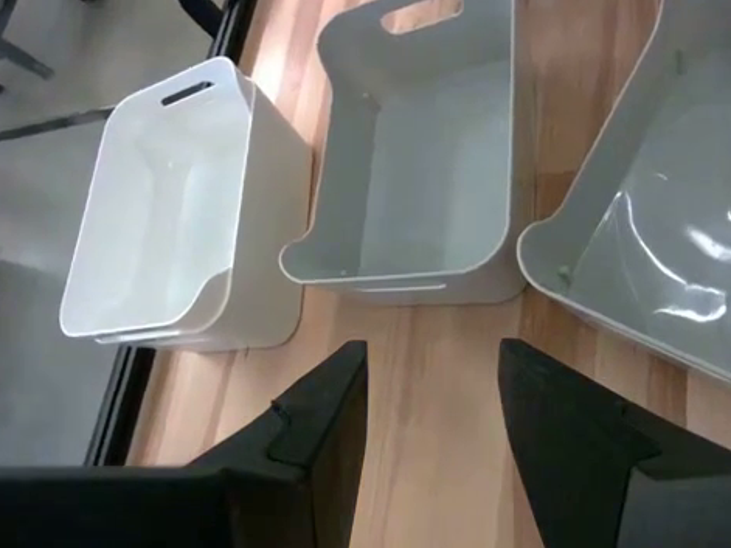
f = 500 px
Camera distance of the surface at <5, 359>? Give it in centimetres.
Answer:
224.1 centimetres
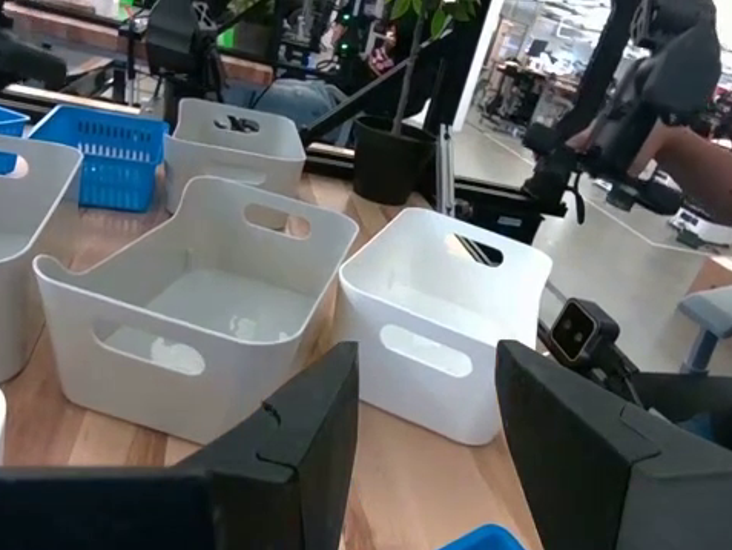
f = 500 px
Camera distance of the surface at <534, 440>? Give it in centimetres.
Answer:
8.4 centimetres
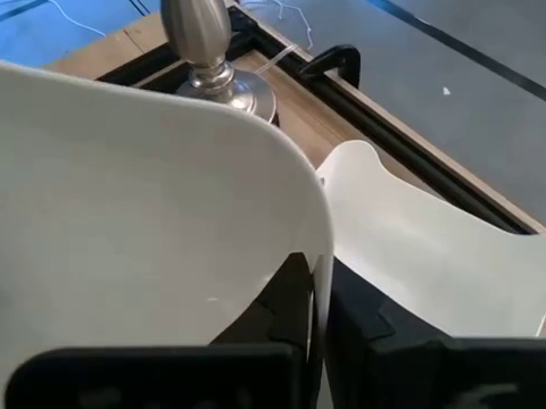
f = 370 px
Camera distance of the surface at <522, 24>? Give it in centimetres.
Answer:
184.7 centimetres
